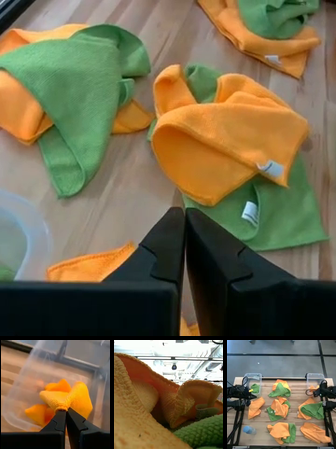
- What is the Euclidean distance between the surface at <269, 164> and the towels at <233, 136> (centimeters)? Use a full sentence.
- From the surface at <269, 164> to the towels at <233, 136> it is 5.1 centimetres.
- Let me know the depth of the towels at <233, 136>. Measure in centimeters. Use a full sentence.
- The estimated depth of the towels at <233, 136> from the camera is 33.5 centimetres.
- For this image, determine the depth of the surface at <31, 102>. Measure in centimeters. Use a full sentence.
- The z-distance from the camera to the surface at <31, 102> is 34.1 centimetres.
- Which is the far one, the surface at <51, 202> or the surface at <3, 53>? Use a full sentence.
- Of the two, the surface at <51, 202> and the surface at <3, 53>, the farther is the surface at <3, 53>.
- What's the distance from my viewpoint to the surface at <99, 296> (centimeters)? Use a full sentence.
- The surface at <99, 296> appears at a camera distance of 3.4 centimetres.
